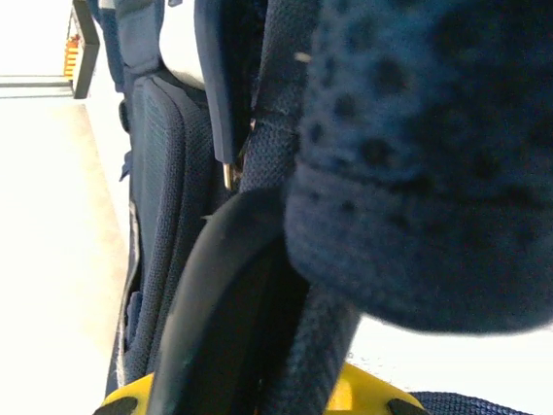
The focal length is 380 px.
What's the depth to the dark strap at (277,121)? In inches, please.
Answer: 3.0 inches, roughly.
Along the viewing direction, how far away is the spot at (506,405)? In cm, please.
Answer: That's 16.5 centimeters.
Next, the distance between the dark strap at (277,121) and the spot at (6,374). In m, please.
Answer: ~0.647 meters
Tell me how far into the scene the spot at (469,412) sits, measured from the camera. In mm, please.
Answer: It's roughly 169 millimeters from the lens.
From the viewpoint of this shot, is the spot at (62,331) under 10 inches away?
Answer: Nope.
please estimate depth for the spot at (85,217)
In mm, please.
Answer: Around 645 millimeters.
